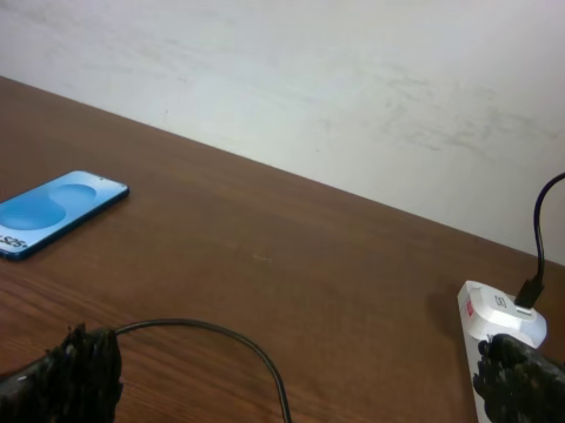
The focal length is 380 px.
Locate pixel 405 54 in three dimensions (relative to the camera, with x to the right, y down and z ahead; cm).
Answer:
(17.4, -22.1, 52.5)

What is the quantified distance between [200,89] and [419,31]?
0.345m

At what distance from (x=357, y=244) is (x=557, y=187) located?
0.332 m

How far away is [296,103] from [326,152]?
0.296 ft

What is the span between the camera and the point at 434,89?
0.534 m

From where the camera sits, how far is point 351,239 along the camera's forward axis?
0.501 m

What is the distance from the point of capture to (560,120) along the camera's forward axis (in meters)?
0.505

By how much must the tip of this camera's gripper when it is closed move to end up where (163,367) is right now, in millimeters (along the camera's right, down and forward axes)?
(-92, 78, 187)

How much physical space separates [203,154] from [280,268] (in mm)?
290

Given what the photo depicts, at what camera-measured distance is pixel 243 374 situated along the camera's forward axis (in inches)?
11.43

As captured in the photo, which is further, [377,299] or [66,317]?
[377,299]

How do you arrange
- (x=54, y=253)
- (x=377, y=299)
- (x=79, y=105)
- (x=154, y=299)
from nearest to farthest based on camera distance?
1. (x=154, y=299)
2. (x=54, y=253)
3. (x=377, y=299)
4. (x=79, y=105)

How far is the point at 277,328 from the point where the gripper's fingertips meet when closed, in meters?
0.252

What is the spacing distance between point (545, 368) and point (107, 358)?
9.4cm

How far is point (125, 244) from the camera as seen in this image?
39.0cm

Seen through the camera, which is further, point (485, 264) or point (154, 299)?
point (485, 264)

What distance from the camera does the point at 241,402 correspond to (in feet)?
0.887

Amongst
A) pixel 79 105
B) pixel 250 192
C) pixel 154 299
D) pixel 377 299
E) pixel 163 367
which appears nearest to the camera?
pixel 163 367

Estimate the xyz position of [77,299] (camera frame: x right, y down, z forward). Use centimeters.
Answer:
(-16.6, 7.1, 31.8)

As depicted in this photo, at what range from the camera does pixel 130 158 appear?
556mm

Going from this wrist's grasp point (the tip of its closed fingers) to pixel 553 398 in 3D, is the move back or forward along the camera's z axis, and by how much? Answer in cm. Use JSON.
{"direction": "back", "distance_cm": 2.8}

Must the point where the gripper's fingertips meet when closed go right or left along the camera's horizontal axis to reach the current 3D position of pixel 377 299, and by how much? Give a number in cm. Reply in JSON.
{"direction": "right", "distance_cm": 9.6}

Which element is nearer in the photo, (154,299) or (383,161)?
(154,299)

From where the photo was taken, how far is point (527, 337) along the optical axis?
0.330m

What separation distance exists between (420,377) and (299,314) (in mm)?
119

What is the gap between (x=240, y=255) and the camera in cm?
41.7

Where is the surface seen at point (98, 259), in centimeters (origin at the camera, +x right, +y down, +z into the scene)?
(-17.0, 4.4, 36.3)
